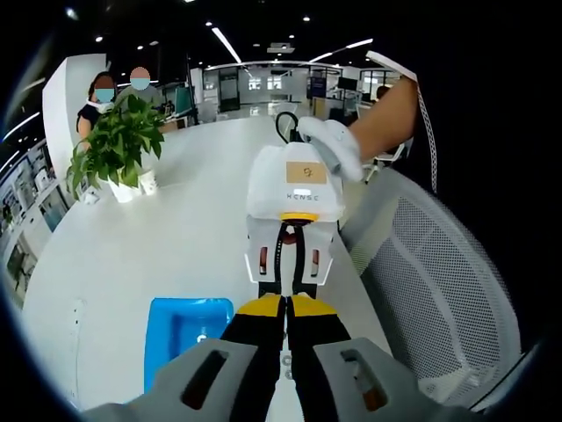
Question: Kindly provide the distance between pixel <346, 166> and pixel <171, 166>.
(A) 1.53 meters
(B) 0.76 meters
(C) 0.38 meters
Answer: B

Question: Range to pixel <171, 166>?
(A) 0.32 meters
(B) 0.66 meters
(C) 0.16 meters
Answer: B

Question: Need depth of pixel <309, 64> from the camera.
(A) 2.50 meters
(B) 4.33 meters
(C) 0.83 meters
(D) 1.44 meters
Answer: B

